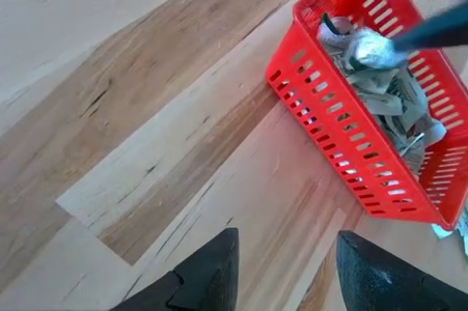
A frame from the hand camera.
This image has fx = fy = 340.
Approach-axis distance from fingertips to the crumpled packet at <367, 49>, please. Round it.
In the pointing direction, the distance still to close between the jaws and the crumpled packet at <367, 49> is 12 centimetres.
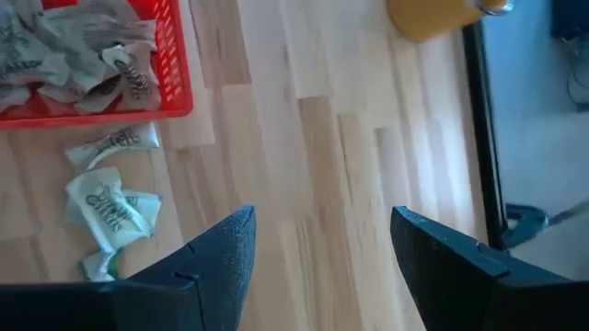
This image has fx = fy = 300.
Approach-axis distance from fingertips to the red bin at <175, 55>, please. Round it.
In the pointing direction, the distance still to close between the jaws and the red bin at <175, 55> is 13 centimetres.
